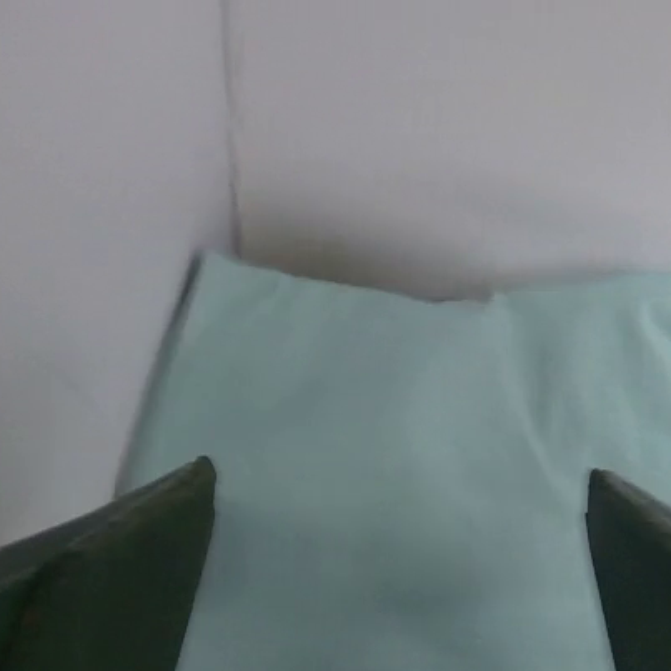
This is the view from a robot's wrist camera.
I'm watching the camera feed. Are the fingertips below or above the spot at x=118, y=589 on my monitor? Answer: above
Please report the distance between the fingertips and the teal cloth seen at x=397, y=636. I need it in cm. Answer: 12.0
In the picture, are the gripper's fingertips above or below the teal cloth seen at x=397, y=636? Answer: above
